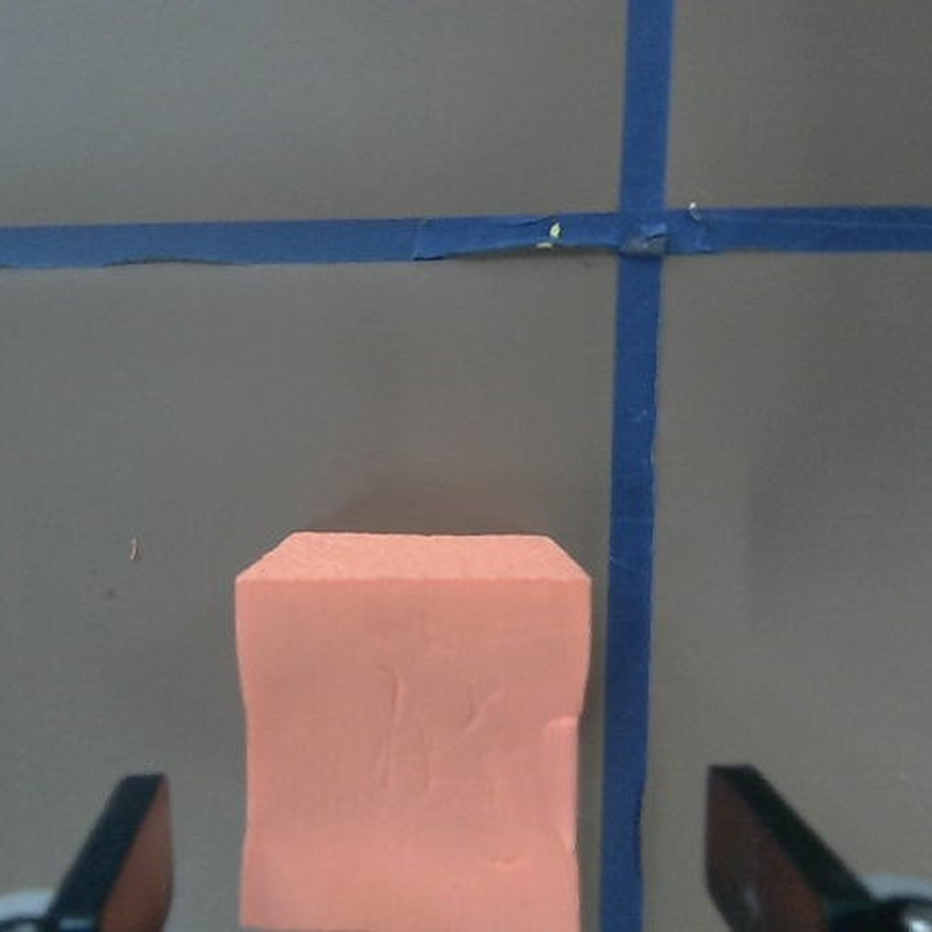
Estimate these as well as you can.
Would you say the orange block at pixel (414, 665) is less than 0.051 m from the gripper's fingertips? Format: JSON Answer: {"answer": true}
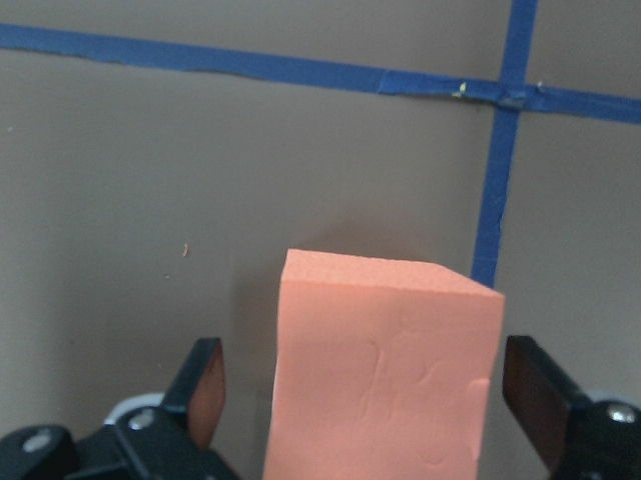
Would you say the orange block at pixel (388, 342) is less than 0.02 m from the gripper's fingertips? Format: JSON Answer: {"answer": false}
